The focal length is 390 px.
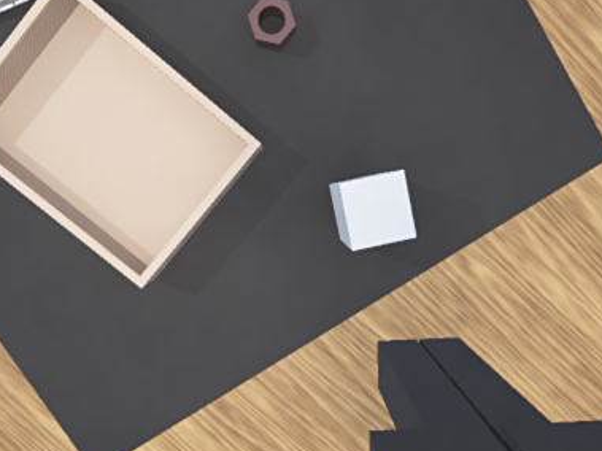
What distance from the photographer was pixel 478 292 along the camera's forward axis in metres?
0.27

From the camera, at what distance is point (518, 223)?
26.6cm

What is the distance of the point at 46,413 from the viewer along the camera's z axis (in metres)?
0.27

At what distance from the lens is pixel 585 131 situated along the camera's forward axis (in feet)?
0.86

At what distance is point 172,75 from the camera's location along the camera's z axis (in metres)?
0.22

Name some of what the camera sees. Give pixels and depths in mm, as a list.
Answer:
- tray (100,132): 247 mm
- block (374,210): 210 mm
- nut (272,10): 239 mm

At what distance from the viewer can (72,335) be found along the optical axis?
0.859 ft

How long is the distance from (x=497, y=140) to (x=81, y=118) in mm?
271

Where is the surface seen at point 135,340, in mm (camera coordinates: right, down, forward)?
(-112, 78, 264)

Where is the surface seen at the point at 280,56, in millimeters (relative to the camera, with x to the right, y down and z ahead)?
(-13, -109, 249)

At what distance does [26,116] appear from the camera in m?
0.24

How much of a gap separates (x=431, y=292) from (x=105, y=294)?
0.22 metres

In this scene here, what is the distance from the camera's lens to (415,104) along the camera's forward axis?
255 mm

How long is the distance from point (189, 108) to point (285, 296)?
138mm
